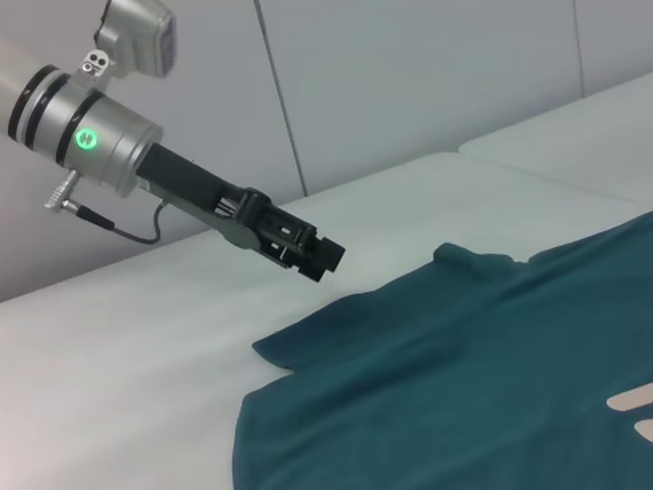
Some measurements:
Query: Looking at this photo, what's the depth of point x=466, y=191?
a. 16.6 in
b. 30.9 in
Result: b. 30.9 in
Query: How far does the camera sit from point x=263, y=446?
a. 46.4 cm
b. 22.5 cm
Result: a. 46.4 cm
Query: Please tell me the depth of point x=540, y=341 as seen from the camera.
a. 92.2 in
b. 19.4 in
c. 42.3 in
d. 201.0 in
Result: b. 19.4 in
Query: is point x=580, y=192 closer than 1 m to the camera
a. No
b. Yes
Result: b. Yes
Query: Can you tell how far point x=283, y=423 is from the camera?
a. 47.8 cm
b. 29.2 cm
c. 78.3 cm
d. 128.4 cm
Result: a. 47.8 cm
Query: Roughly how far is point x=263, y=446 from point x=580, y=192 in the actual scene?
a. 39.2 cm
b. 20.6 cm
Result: a. 39.2 cm
